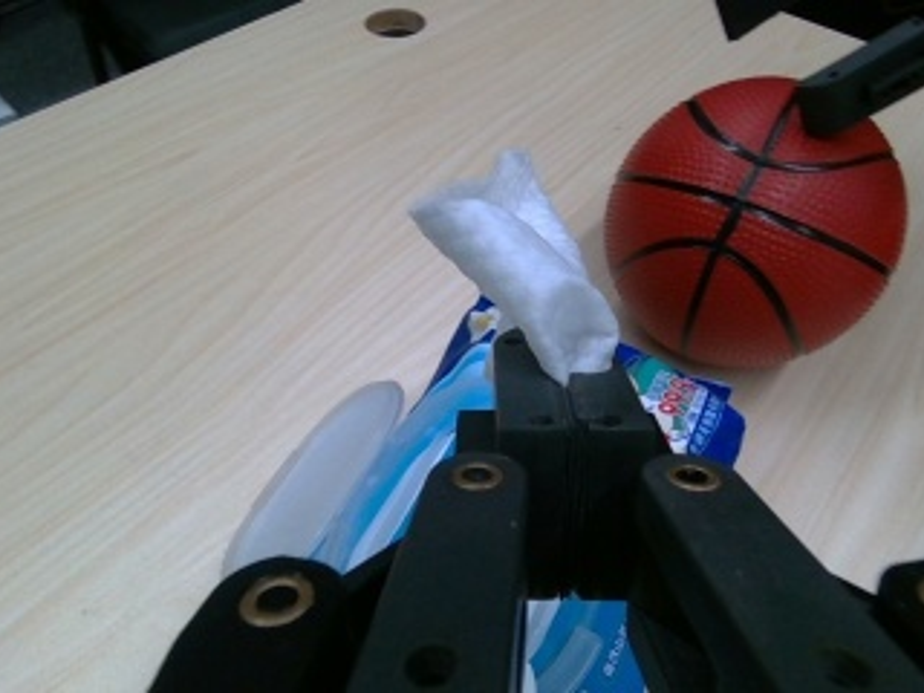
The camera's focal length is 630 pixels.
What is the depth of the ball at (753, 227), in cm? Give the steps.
Actual span ≈ 11.4 cm
Edges: (624, 160), (878, 291)
Span in pixels = sqrt((878 - 624)^2 + (291 - 160)^2) = 286 px
Depth = focal length * actual span / span in pixels = 630 * 11.4 / 286 = 25.1 cm
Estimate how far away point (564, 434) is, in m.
0.080
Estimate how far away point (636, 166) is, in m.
0.265
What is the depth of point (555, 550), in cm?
8.2
